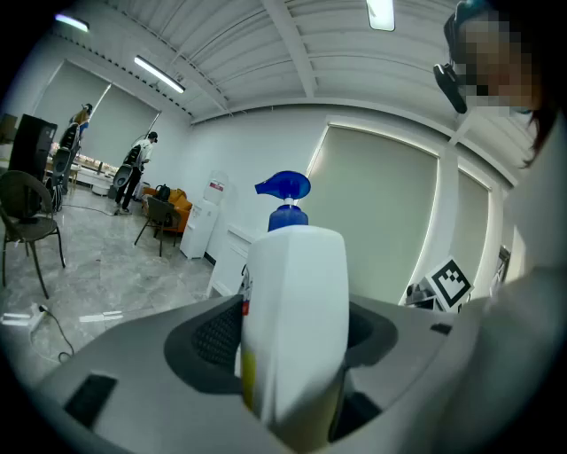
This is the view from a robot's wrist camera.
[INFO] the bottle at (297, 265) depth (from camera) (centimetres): 7
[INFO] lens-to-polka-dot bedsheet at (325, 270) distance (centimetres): not in frame
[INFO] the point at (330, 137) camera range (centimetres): 163
